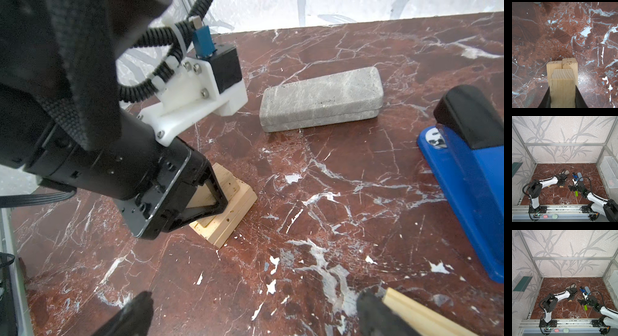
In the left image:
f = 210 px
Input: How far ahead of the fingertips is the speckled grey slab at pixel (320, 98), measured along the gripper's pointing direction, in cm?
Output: approx. 23.5 cm
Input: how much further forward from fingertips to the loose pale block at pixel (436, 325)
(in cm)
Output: approx. 2.3 cm
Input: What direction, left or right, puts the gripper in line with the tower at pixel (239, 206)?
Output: left
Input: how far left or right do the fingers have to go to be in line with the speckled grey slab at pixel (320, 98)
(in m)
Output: 0.096 m right
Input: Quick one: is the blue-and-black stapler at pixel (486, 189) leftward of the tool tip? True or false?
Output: false
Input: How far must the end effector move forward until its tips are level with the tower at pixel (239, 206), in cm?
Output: approx. 14.5 cm
